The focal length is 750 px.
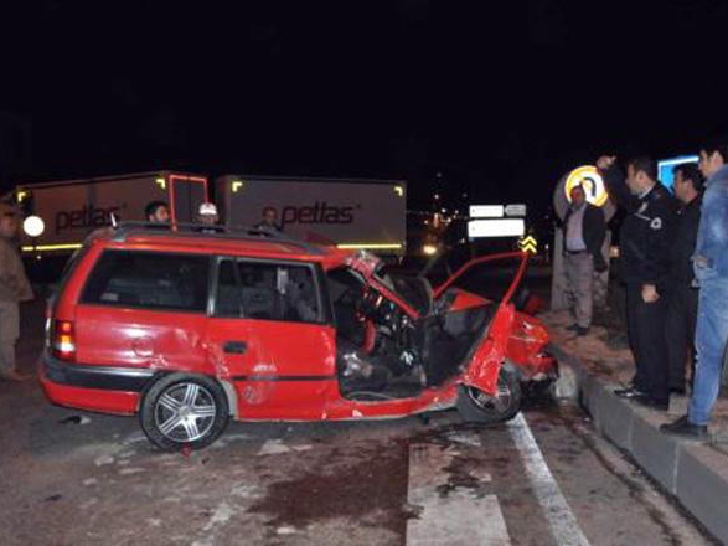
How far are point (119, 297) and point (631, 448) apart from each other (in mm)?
4028

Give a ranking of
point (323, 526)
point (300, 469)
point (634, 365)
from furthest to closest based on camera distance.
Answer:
point (634, 365)
point (300, 469)
point (323, 526)

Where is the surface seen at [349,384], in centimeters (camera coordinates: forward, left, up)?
(620, 12, -92)

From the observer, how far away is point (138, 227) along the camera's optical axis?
21.2ft

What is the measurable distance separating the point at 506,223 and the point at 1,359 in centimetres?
1942

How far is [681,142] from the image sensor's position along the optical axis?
31.1 m

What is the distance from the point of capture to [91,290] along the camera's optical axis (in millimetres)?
5681

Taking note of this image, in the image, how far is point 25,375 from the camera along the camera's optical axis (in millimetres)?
8448

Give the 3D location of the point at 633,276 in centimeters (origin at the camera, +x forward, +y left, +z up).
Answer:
(597, -214, -2)

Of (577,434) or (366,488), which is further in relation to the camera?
(577,434)

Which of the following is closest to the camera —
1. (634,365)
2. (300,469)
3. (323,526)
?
(323,526)

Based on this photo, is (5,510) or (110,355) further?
(110,355)

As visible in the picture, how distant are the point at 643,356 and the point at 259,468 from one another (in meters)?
3.12

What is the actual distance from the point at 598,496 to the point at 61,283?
13.7 ft

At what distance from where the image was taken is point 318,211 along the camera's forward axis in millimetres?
22720

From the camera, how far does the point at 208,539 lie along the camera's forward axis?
13.5ft

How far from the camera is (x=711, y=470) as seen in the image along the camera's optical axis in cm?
429

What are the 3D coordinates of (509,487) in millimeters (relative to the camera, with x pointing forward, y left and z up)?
(4956, -957, -1411)

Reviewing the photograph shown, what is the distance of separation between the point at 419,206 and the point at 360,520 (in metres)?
48.7

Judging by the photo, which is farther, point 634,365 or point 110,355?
point 634,365

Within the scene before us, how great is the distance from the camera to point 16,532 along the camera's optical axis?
4.23 metres

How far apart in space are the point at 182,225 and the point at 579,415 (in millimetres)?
3966

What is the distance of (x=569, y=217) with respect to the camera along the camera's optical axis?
374 inches
